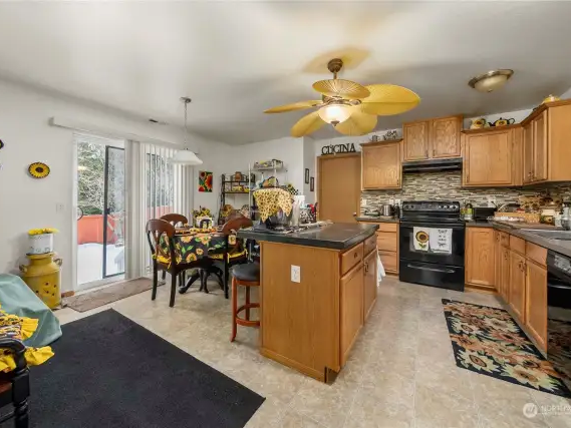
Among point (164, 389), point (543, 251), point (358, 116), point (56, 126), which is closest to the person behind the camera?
point (164, 389)

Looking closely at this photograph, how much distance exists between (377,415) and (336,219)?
3731 mm

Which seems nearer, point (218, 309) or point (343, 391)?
point (343, 391)

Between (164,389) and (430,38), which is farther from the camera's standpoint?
(430,38)

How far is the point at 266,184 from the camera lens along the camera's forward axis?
464 cm

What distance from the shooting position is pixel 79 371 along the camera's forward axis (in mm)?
1614

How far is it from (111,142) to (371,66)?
3635mm

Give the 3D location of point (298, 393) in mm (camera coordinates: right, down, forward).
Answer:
(74, 1084, 1472)

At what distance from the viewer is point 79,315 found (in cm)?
242

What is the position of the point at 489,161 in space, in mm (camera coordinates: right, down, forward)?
(2702, -696, 3358)

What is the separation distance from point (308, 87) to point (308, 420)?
9.38 feet

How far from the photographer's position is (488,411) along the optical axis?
139 cm

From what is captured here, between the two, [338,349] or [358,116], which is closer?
[338,349]

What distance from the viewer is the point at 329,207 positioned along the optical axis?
197 inches

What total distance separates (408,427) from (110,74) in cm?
359

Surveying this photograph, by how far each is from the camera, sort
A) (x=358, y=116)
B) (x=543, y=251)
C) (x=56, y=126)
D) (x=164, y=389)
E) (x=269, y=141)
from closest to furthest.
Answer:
(x=164, y=389) < (x=543, y=251) < (x=358, y=116) < (x=56, y=126) < (x=269, y=141)

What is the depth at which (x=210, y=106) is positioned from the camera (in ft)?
10.4

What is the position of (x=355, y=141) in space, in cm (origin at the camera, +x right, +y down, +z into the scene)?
(131, -136, 464)

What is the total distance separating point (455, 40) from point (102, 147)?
14.5 feet

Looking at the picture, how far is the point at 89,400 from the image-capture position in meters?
1.39

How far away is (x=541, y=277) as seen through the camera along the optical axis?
1866mm

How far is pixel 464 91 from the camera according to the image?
9.32 feet

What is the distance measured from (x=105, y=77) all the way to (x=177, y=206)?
2.23 m
